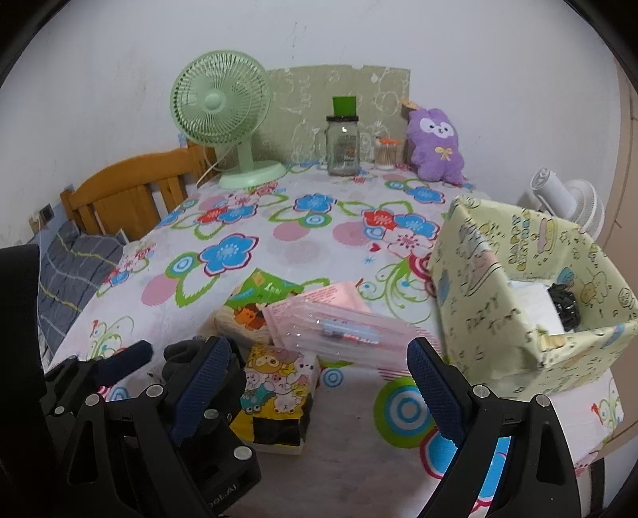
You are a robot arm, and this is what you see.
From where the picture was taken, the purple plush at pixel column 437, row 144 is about 459 mm away.
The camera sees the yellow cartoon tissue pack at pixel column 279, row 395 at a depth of 143 mm.
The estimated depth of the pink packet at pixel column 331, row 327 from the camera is 170 mm.
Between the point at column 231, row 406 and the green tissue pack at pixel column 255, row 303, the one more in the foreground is the point at column 231, row 406.
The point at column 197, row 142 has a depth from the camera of 426 mm.
